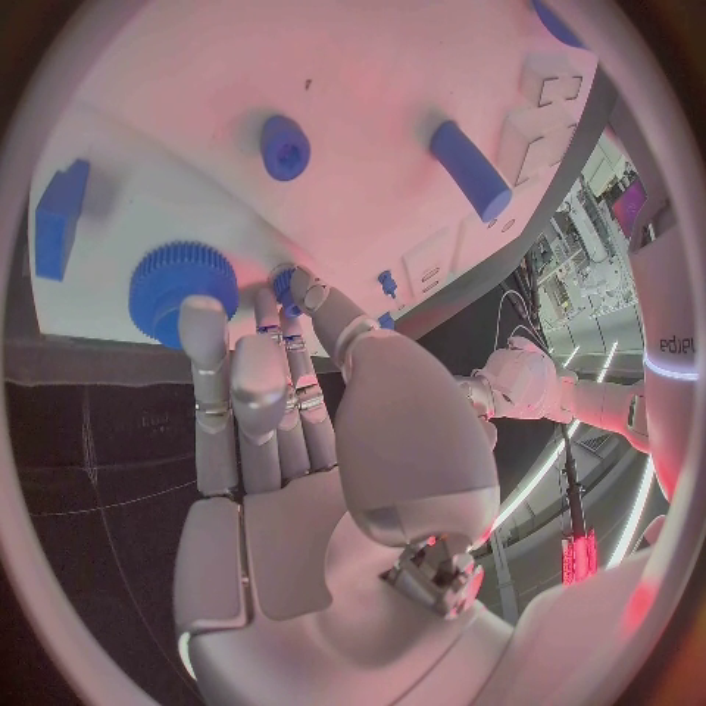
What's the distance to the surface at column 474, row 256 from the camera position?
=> From where the picture was taken, the surface at column 474, row 256 is about 23.8 cm away.
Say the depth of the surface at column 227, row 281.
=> Looking through the camera, the surface at column 227, row 281 is about 8.9 cm away.
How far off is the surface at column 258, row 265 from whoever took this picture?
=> From where the picture was taken, the surface at column 258, row 265 is about 10.6 cm away.
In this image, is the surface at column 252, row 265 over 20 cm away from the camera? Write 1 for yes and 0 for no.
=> 0
